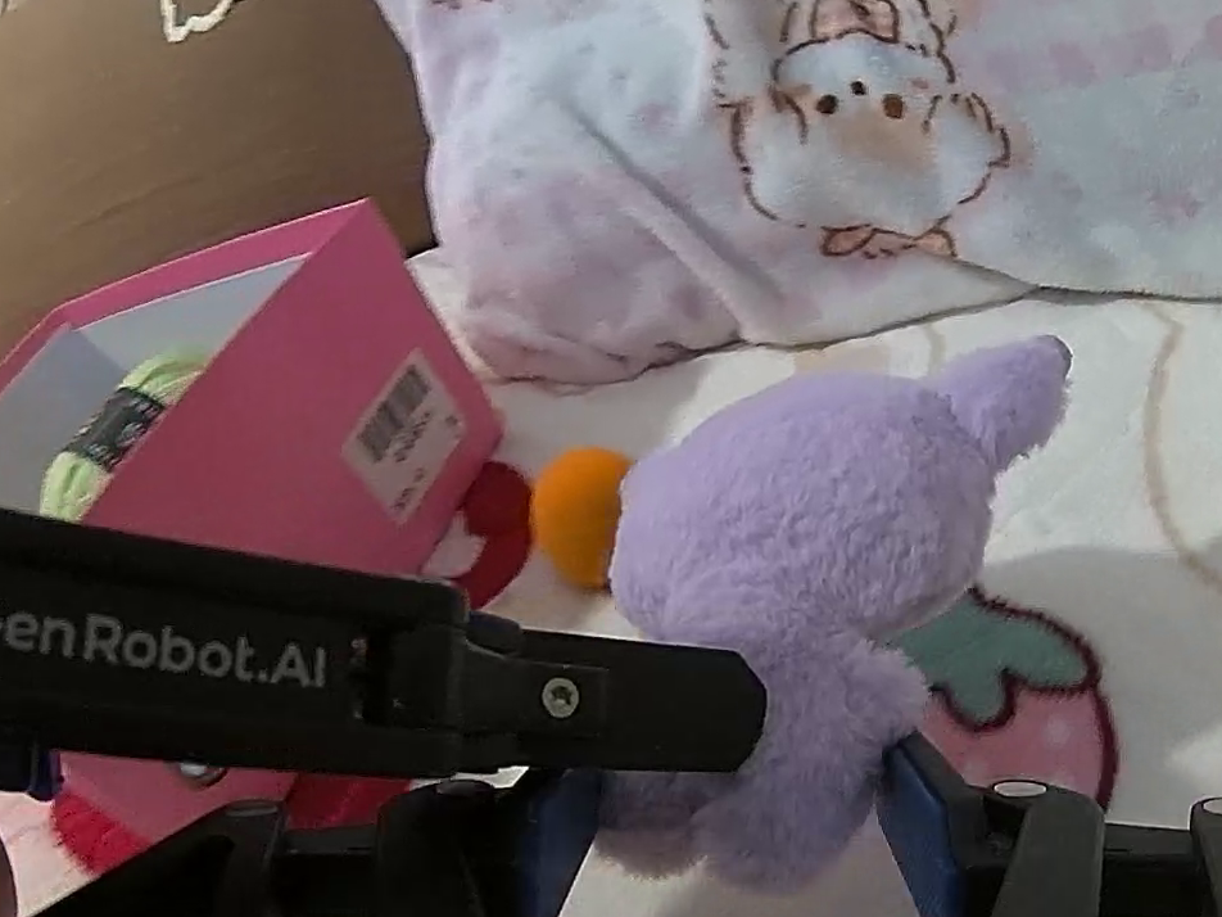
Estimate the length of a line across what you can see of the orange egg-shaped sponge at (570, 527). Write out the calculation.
Real size ≈ 4.0 cm
Edges: (561, 575), (587, 447)
Apparent size = √((587 − 561)² + (575 − 447)²) = 131 px
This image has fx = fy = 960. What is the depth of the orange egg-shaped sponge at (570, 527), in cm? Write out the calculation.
Distance from the camera = focal length × real size / apparent size = 960 × 4.0 / 131 = 29.3 cm
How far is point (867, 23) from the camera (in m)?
0.287
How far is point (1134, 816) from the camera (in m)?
0.185
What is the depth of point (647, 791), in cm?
12.5
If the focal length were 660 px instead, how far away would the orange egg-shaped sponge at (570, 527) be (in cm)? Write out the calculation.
Distance from the camera = focal length × real size / apparent size = 660 × 4.0 / 131 = 20.2 cm
